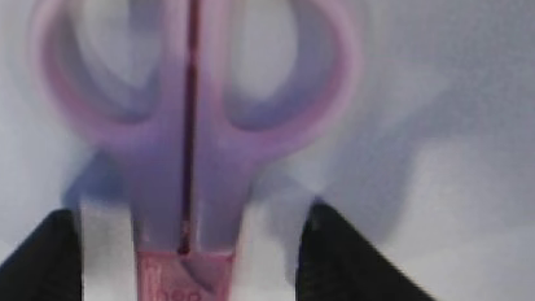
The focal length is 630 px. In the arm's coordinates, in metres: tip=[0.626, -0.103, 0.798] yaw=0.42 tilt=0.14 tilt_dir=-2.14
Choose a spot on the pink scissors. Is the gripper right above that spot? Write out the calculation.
Pink scissors: pixel (188, 165)
Going straight down, the gripper lands at: (187, 225)
Error right in the image ≈ 0.001 m
Error up in the image ≈ 0.016 m
Image right, in the arm's axes = (cos(yaw), sin(yaw)) = (cos(0.42), sin(0.42)) = (0.913, 0.408)
Image up, in the arm's axes = (-sin(yaw), cos(yaw)) = (-0.408, 0.913)
Move = error right * image right + error up * image up = 0.001 * (0.913, 0.408) + 0.016 * (-0.408, 0.913) = (-0.006, 0.015) m
New position = tip + move = (0.626, -0.103) + (-0.006, 0.015) = (0.620, -0.088) m
Length of the move = sqrt((-0.006)^2 + 0.015^2) = 0.016 m
Lined up (within 0.02 m)? 0.016 < 0.02, so yes
